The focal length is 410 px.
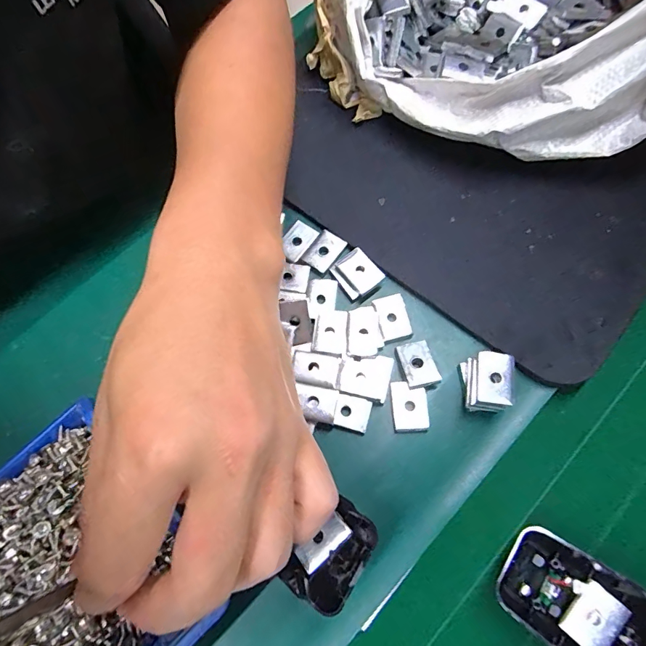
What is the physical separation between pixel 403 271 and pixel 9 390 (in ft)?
0.861

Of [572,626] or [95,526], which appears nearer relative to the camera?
[95,526]

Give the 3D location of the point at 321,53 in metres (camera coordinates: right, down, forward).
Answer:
(-0.001, -0.201, 0.303)

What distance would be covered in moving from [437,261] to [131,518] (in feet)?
0.731

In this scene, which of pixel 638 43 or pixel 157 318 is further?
pixel 638 43

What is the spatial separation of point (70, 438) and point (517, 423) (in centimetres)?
24.0

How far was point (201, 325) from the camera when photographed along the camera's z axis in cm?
14.2

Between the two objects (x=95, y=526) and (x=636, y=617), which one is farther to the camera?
(x=636, y=617)

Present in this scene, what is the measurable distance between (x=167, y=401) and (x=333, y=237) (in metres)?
0.184

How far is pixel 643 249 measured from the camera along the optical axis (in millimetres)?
260

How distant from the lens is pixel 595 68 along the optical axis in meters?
0.248

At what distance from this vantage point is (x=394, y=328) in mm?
254

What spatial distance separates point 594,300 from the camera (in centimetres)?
25.1

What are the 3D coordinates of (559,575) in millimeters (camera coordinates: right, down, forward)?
(121, 129, 208)

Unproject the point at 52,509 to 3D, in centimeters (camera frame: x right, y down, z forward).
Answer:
(-12.9, 8.9, 19.4)

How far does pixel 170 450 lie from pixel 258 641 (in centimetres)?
16.3

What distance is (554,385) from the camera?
0.237 meters

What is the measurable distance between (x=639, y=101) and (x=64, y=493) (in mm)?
390

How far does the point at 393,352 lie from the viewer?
249 millimetres

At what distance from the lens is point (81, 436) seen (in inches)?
8.09

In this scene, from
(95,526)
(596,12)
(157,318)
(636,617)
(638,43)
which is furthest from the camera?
(596,12)

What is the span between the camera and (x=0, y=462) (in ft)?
0.807

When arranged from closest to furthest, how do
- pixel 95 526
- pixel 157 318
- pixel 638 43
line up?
pixel 95 526
pixel 157 318
pixel 638 43
